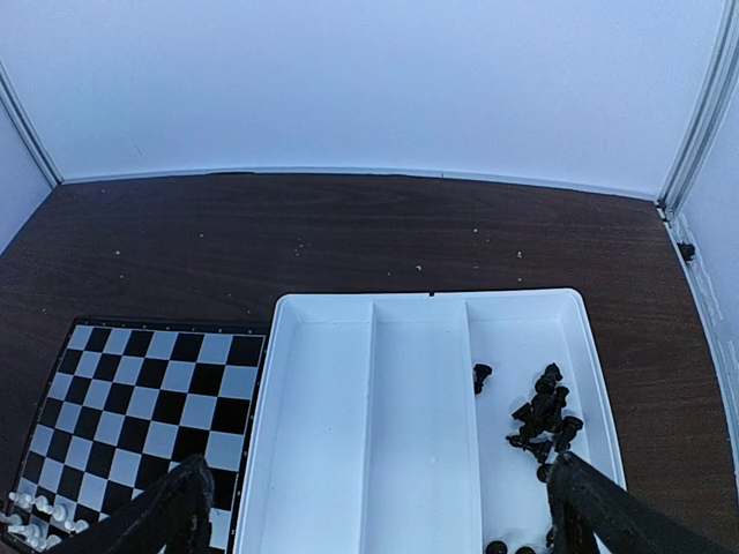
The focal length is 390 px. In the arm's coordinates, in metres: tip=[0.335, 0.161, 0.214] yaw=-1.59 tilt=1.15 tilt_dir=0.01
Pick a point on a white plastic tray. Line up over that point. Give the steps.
White plastic tray: at (378, 453)
Where the gripper would land: (406, 533)
Offset right in the image ≈ -0.019 m
Offset up in the image ≈ 0.066 m
Image right, in the arm's axes = (cos(yaw), sin(yaw)) = (cos(-1.59), sin(-1.59)) = (-0.019, -1.000)
Image up, in the arm's axes = (-sin(yaw), cos(yaw)) = (1.000, -0.019)
Move = offset right · image right + offset up · image up = -0.019 · (-0.019, -1.000) + 0.066 · (1.000, -0.019) = (0.066, 0.018) m
New position = tip + move = (0.335, 0.161) + (0.066, 0.018) = (0.401, 0.179) m
Length of the move = √(0.066² + 0.018²) = 0.068 m
Lined up to begin with (within 0.02 m)? 0.068 ≥ 0.02, so no
